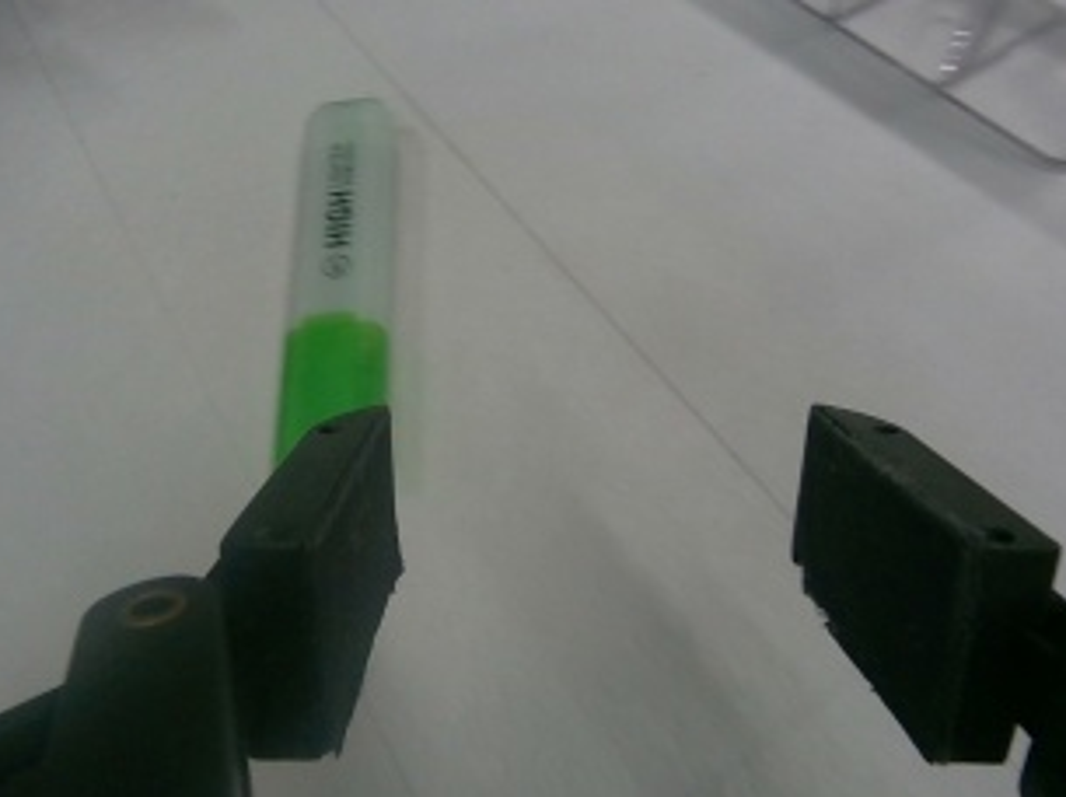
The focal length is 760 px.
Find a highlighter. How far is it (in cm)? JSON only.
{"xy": [337, 277], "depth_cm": 18.3}
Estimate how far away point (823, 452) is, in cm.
9.1
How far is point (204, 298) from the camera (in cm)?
20.3
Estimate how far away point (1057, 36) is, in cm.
23.0
